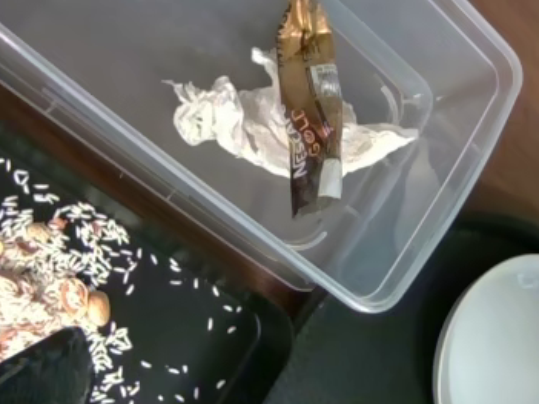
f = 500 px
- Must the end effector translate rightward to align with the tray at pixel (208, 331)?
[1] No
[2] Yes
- 1
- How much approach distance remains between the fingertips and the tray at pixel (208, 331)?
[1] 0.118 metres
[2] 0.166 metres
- 2
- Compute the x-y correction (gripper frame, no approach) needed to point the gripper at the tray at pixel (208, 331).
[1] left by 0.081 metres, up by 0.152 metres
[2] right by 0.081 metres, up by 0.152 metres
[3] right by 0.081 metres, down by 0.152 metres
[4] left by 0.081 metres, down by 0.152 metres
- 4
